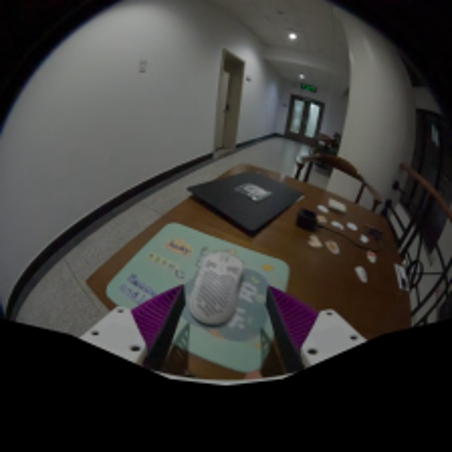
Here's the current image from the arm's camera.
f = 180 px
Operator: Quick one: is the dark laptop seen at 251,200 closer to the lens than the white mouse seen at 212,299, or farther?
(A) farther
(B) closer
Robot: (A)
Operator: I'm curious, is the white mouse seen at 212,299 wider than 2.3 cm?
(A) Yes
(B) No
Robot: (A)
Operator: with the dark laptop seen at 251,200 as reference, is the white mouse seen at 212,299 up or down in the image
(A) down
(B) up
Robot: (A)
